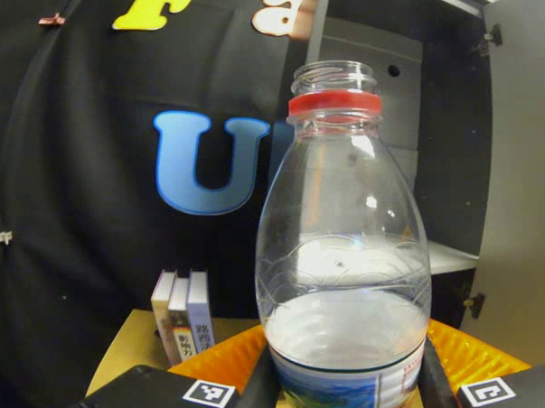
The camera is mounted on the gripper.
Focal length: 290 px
**Along the camera's viewing axis, how much farther is the cabinet @ (x=439, y=125) than the bottle @ (x=342, y=261)?
A. 79.2 cm
B. 48.1 cm
C. 29.3 cm**
B.

**Along the camera's viewing axis, how much farther is point (x=208, y=323) than point (x=418, y=355)?
A. 70.4 cm
B. 35.0 cm
C. 141.4 cm
D. 17.4 cm**
B.

**Along the camera's viewing axis, how much farther is point (x=128, y=35) than point (x=344, y=320)?
A. 57.0 cm
B. 32.3 cm**
A.

**Along the camera's viewing axis, how much farther is point (x=140, y=172) than point (x=295, y=385)?
A. 30.7 cm
B. 132.6 cm
C. 63.8 cm
D. 275.6 cm**
C.

**how far apart point (x=295, y=385) and the cabinet @ (x=439, y=125)
A. 37.4 cm
B. 66.7 cm
C. 21.0 cm**
B.

**I'd like the distance from the camera to point (x=136, y=352).
A. 55.5 cm
B. 28.4 cm
C. 108.6 cm
D. 14.5 cm**
A.

**What's the 3D distance point (x=136, y=352) to the bottle @ (x=342, y=261)?
A. 140.1 cm
B. 275.6 cm
C. 71.2 cm**
C.

